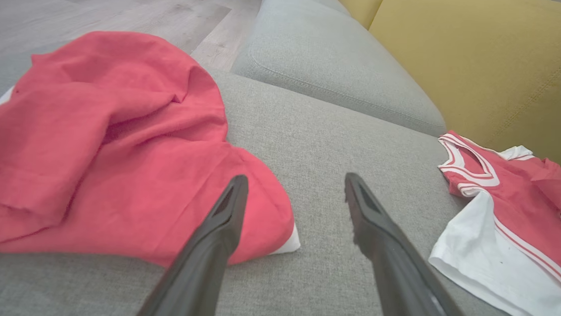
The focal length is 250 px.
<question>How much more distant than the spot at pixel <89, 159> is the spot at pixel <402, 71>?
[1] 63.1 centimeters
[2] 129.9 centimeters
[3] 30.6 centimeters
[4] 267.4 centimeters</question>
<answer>[1]</answer>
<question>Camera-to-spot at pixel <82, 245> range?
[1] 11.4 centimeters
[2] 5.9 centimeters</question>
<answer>[1]</answer>
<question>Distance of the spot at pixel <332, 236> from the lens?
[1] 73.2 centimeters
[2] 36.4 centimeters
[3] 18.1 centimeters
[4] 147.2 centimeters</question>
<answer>[3]</answer>
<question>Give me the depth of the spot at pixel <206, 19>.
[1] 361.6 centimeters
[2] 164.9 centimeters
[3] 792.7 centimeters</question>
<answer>[2]</answer>
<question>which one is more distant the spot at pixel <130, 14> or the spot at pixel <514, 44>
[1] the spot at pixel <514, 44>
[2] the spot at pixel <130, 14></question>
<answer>[2]</answer>
